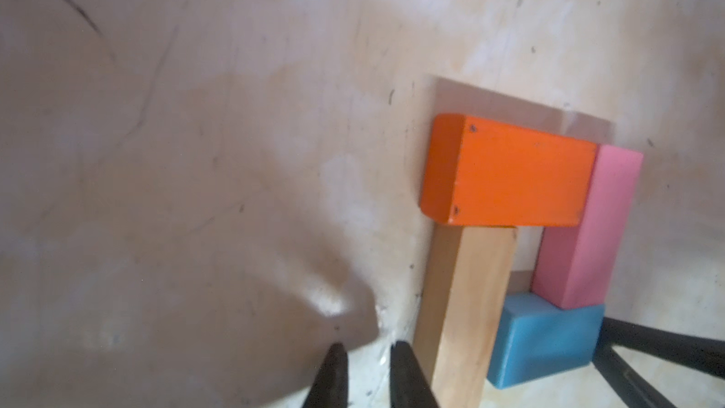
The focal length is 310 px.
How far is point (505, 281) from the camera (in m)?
0.104
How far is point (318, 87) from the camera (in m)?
0.079
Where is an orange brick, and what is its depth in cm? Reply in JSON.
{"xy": [506, 174], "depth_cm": 9.2}
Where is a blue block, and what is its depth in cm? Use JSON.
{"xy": [546, 338], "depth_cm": 11.9}
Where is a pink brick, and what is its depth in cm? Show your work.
Position in the image: (579, 250)
Opposite edges: (562, 308), (608, 145)
Size in the image = sqrt((608 - 562)^2 + (308 - 145)^2) = 169 px
Actual size ≈ 6.0 cm
Depth = focal length * actual size / size in the image = 310 * 6.0 / 169 = 11.0 cm
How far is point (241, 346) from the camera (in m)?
0.084
